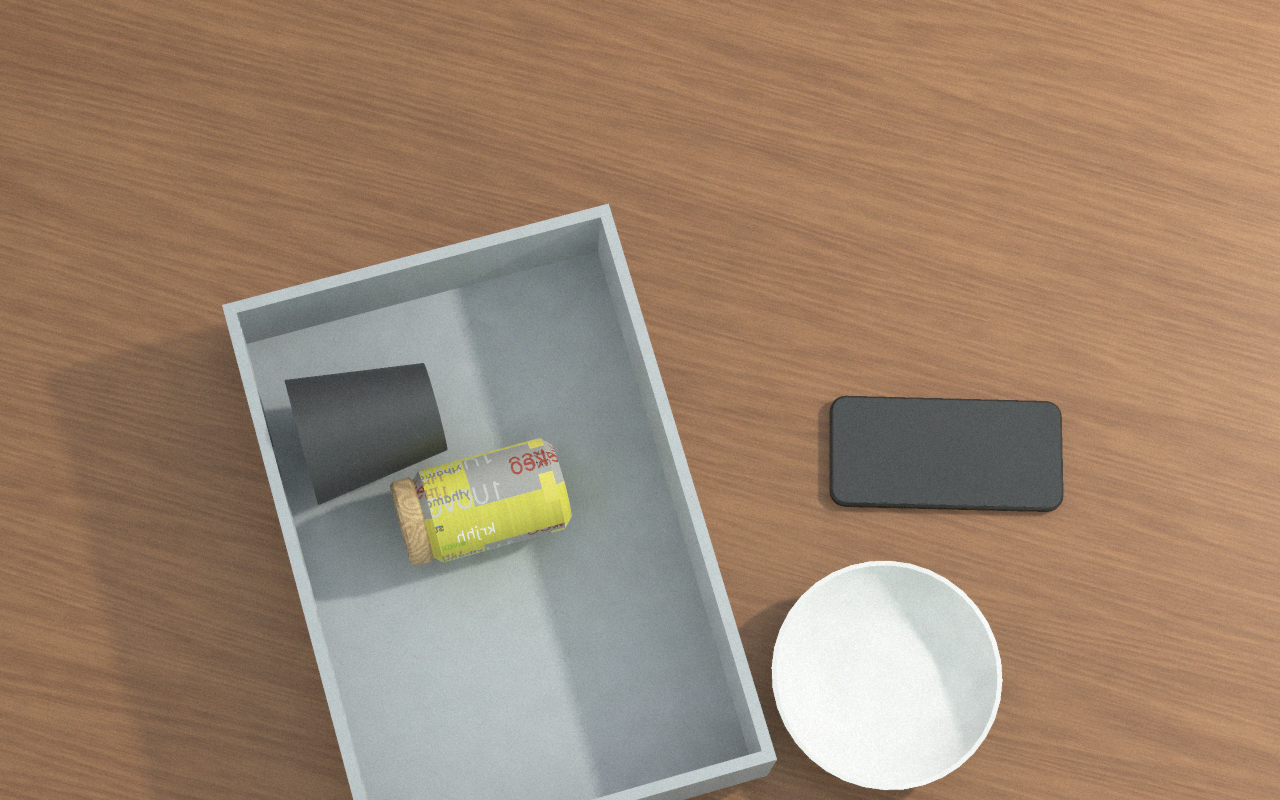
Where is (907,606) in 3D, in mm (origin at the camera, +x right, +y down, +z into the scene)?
(176, 136, 1906)

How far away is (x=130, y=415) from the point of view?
1.928 meters

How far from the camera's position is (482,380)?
1941 millimetres

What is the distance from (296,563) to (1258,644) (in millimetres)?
635

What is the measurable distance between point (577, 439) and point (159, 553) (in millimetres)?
285

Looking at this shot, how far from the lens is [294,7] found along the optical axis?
2.008 meters

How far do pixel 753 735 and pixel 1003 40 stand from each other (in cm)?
53.3

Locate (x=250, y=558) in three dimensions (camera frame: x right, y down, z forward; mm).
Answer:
(-256, 104, 1906)

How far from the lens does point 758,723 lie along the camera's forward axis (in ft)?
5.958

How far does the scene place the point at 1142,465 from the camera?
1948mm

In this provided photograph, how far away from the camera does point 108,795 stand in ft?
6.109

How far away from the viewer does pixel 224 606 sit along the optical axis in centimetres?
189.7

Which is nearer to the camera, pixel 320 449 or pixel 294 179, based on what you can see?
pixel 320 449

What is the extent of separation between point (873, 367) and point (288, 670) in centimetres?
44.0

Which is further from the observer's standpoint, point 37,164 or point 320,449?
point 37,164

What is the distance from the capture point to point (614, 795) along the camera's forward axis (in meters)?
1.800
